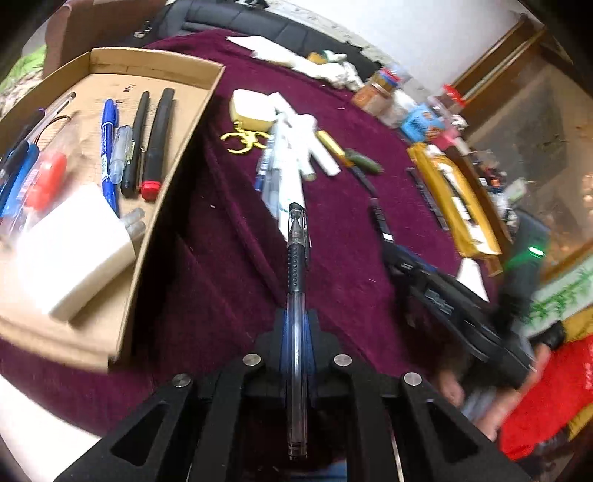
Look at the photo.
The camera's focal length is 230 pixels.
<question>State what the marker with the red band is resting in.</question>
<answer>It is resting in the open cardboard box on the left.</answer>
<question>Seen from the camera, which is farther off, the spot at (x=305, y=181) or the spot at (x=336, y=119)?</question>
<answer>The spot at (x=336, y=119).</answer>
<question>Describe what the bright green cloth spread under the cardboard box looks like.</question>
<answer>The cloth under the box is not bright green; it is dark purple or maroon and looks velvety.</answer>
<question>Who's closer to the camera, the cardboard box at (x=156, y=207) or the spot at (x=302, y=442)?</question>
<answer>The spot at (x=302, y=442).</answer>
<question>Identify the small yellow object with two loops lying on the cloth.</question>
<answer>It looks like a small pair of yellow scissors.</answer>
